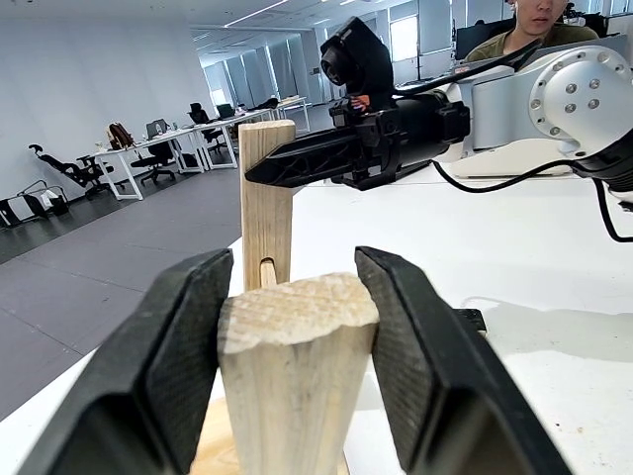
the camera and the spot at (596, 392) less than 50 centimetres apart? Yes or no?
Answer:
yes
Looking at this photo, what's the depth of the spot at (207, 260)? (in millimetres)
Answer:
82
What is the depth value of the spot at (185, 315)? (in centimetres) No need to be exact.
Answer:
6
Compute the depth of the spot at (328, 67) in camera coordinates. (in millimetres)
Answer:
212
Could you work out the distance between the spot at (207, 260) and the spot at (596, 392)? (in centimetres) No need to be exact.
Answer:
33
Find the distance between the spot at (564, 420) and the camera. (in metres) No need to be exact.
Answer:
0.23
